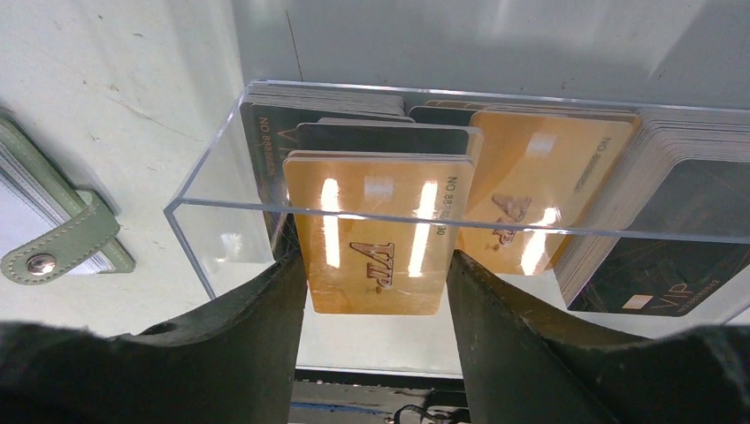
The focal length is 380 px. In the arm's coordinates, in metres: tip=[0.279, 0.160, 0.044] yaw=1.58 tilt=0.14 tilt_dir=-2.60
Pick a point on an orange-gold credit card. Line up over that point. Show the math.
Orange-gold credit card: pixel (376, 261)
Spot straight below the gripper: (376, 257)
Gap right in the image ≈ 0.001 m
Gap up in the image ≈ 0.011 m
Image right, in the arm's axes = (cos(yaw), sin(yaw)) = (cos(1.58), sin(1.58)) = (-0.009, 1.000)
Image up, in the arm's axes = (-sin(yaw), cos(yaw)) = (-1.000, -0.009)
Move = gap right × image right + gap up × image up = 0.001 × (-0.009, 1.000) + 0.011 × (-1.000, -0.009) = (-0.011, 0.001) m
New position = tip + move = (0.279, 0.160) + (-0.011, 0.001) = (0.268, 0.161) m
Length of the move = √((-0.011)² + 0.001²) = 0.011 m
Lined up before moving (within 0.02 m)? 0.011 < 0.02, so yes
